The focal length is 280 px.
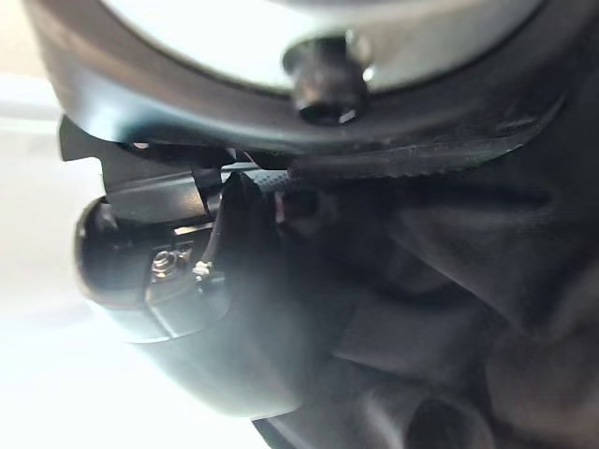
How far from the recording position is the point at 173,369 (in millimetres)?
65

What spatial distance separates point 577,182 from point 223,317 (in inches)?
4.20

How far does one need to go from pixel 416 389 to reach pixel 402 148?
3.49 inches

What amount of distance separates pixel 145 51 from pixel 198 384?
0.231 ft

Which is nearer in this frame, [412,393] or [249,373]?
[249,373]

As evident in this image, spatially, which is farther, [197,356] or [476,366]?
[476,366]

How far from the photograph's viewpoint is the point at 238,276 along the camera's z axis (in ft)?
0.200

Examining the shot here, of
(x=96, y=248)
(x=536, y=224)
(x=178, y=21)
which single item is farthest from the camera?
(x=536, y=224)

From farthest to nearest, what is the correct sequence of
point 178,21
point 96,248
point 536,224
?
point 536,224, point 96,248, point 178,21

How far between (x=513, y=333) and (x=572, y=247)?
3.2 centimetres

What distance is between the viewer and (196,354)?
2.49 inches

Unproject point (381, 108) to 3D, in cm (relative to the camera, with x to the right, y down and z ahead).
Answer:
(1.4, -2.2, 5.3)

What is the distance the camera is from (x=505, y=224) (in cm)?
8.7

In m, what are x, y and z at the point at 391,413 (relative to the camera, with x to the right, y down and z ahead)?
(0.032, 0.069, 0.105)

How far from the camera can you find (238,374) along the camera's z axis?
0.071 meters

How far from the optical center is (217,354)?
65 mm

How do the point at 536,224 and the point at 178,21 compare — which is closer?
the point at 178,21

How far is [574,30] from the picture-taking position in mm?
47

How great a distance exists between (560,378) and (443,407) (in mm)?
38

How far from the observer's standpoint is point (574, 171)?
8.3 cm

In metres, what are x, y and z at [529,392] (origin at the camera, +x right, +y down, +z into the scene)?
(0.072, 0.053, 0.090)

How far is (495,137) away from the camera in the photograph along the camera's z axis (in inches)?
2.55

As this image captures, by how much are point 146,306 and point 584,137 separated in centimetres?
12.3
